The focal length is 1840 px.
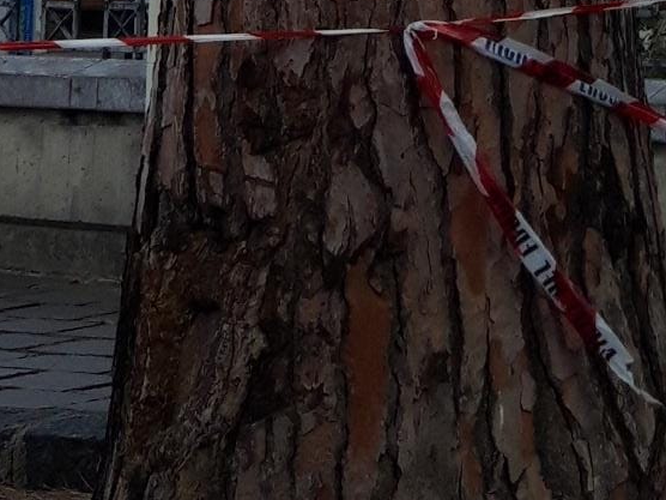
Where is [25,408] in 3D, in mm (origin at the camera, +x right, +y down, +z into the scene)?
(-896, 461, 5417)

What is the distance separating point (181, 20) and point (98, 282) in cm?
477

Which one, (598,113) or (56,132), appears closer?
(598,113)

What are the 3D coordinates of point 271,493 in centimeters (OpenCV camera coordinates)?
(-11, 44, 332)

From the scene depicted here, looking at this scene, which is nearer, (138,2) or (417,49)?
(417,49)

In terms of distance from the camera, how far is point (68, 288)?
8064mm

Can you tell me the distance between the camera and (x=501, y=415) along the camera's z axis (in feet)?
10.9

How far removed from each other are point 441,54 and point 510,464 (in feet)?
2.46

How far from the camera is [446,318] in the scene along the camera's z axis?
331 cm

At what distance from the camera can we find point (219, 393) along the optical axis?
338cm

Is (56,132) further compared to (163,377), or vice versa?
(56,132)

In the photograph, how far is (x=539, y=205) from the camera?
133 inches

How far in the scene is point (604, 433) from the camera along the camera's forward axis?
3.40 metres

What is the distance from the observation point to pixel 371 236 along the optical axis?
10.9ft

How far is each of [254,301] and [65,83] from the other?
4.92 m

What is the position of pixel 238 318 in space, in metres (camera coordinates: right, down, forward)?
(-0.17, 0.12, 3.36)

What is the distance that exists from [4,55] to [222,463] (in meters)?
5.37

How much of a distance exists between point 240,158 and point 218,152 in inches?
1.9

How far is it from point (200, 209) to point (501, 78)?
607 millimetres

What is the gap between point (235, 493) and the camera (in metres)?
3.34

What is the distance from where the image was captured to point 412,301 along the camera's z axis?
10.9 feet
